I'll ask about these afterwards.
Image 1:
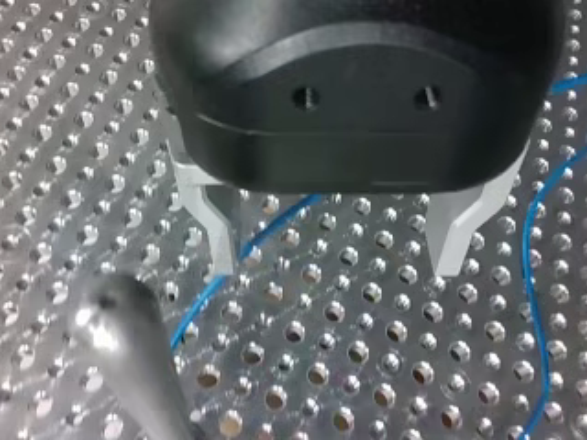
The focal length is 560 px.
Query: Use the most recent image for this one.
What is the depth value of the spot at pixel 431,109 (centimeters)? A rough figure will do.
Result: 8 centimeters
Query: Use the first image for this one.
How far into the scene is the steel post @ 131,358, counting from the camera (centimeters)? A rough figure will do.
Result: 8 centimeters
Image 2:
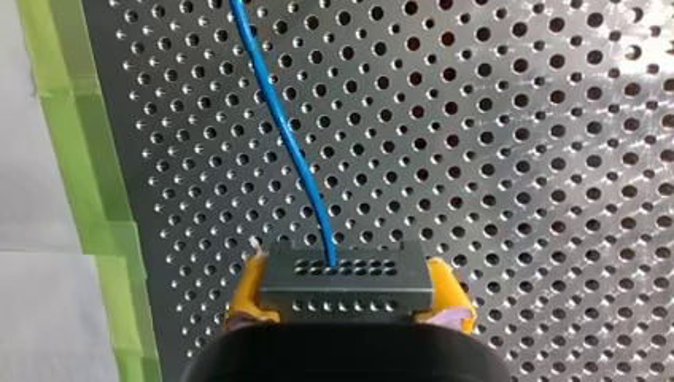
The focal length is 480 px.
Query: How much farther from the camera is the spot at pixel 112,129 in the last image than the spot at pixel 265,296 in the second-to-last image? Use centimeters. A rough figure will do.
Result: 9 centimeters
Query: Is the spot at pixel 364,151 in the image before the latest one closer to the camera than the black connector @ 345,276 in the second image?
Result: yep
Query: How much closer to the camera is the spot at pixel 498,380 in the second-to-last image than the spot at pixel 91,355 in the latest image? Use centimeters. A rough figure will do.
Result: 17 centimeters
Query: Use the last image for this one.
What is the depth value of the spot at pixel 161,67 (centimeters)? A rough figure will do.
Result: 32 centimeters
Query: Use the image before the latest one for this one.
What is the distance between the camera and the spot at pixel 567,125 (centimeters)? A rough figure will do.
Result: 31 centimeters
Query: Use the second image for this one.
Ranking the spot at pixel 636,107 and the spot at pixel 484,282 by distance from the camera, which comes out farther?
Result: the spot at pixel 484,282
